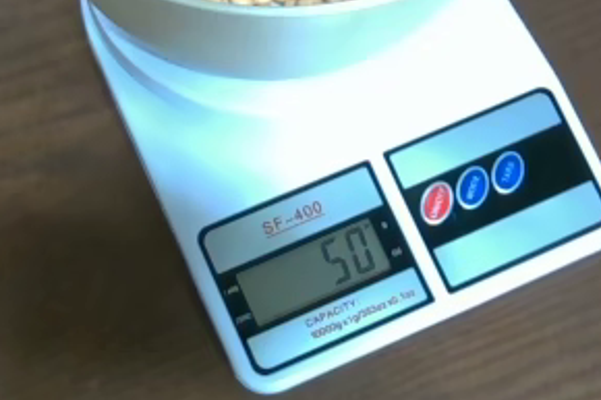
- Would sliding the blue MODE button near (506, 173) rightward in the image start closing the horizontal gap to the grey display?
- no
- From the camera's viewpoint, would 'go right of the blue MODE button near (506, 173)' be a good hint for finding the grey display?
- no
